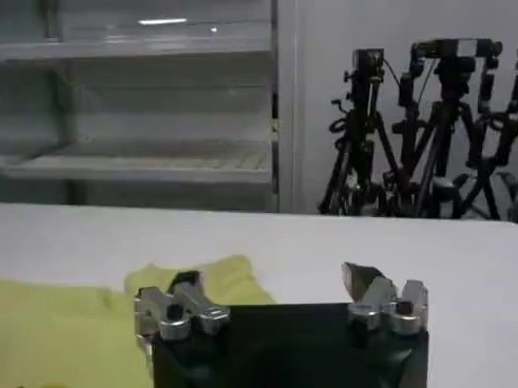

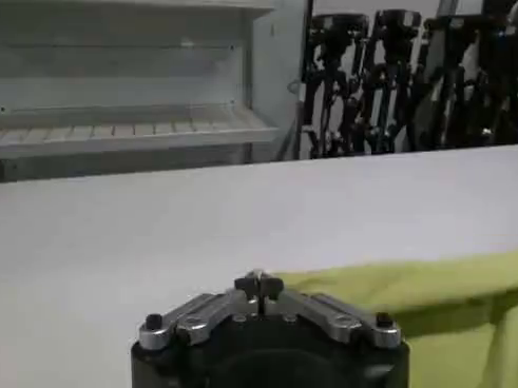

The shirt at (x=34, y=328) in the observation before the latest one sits 0.33 m from the camera.
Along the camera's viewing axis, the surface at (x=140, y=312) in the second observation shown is 0.27 m out.
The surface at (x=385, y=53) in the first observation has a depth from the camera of 1.36 m.
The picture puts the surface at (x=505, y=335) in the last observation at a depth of 0.26 m.
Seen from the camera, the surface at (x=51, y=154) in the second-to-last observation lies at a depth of 1.29 m.
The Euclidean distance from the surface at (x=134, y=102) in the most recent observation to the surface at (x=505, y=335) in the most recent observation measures 1.24 m.
